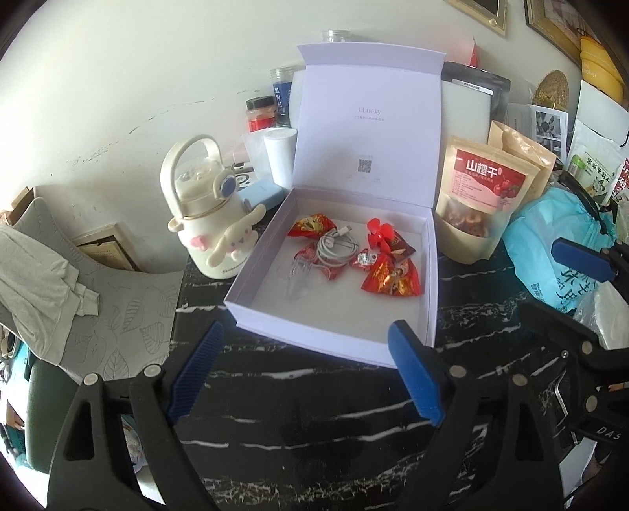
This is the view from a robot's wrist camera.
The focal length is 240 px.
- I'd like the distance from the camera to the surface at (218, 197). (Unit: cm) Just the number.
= 24.6
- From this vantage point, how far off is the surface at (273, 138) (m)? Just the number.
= 0.370
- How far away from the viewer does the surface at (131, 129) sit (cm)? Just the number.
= 45.0
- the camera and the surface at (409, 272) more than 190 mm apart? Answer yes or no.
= yes
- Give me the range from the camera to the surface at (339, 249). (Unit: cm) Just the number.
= 35.2
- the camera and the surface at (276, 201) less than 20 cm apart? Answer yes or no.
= no
